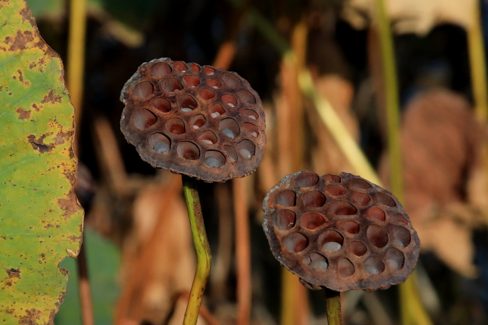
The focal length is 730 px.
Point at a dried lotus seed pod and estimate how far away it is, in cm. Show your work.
Location: (339, 231)
Opposite edges: (263, 204), (415, 260)
Apparent size = sqrt((415 - 263)^2 + (260 - 204)^2) = 162 px
Physical size ≈ 9.7 cm
Distance from the camera = focal length * physical size / apparent size = 730 * 9.7 / 162 = 43.7 cm
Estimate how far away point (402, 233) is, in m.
0.439
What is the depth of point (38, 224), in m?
0.511
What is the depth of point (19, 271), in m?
0.519
